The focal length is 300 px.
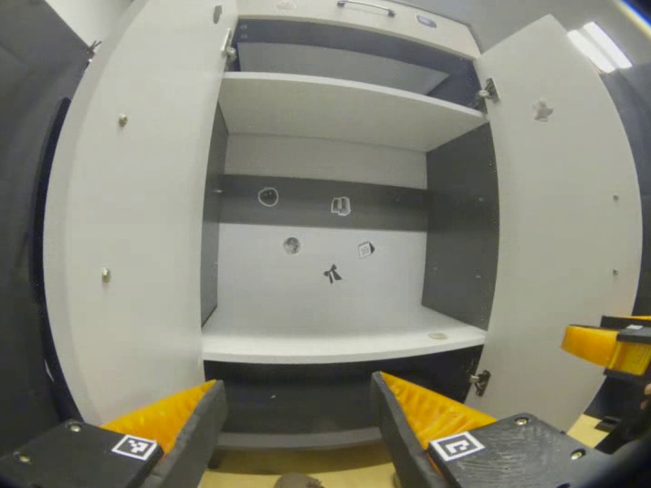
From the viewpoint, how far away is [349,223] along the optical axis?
64.1 cm

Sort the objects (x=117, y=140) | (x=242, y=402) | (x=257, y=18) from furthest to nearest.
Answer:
(x=242, y=402)
(x=257, y=18)
(x=117, y=140)

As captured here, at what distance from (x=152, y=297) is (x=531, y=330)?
48.3cm

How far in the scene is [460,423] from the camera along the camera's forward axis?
0.091 m

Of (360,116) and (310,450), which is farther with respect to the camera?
(360,116)

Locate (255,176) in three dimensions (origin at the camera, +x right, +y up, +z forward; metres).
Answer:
(-0.151, 0.167, 0.603)

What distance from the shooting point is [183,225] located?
27.1 cm

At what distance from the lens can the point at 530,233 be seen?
36.9cm

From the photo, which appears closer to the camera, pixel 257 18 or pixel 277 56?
pixel 257 18

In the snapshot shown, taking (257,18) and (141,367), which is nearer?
(141,367)

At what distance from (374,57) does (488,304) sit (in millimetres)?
598

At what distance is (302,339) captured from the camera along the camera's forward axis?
41.6 cm

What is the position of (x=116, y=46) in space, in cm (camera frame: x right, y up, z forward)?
(-10.8, 12.2, 8.9)

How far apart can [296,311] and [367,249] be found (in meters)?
0.222

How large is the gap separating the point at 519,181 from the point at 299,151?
18.03 inches

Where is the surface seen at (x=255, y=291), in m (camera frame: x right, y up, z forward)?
(-0.149, -0.117, 0.606)

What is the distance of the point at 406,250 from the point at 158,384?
592 millimetres

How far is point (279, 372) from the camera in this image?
0.593 meters

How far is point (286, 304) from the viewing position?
0.618m

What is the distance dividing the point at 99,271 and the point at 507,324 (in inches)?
20.56

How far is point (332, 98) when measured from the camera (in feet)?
1.421

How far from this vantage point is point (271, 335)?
0.421 m

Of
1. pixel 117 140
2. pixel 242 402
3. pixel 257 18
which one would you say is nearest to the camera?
pixel 117 140
